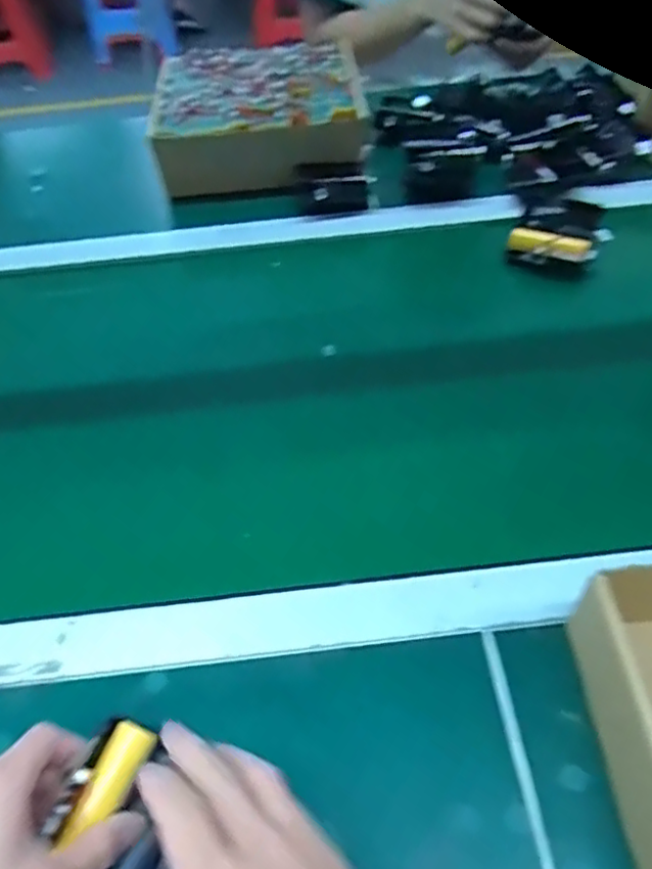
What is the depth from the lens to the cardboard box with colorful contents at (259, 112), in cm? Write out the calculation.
Opposite edges: (148, 130), (369, 111)
True size across the line of sight: about 26.4 cm
Size in pixels = sqrt((369 - 148)^2 + (130 - 111)^2) = 222 px
Focal length: about 650 px
Distance from the camera = focal length * true size / size in pixels = 650 * 26.4 / 222 = 77.3 cm
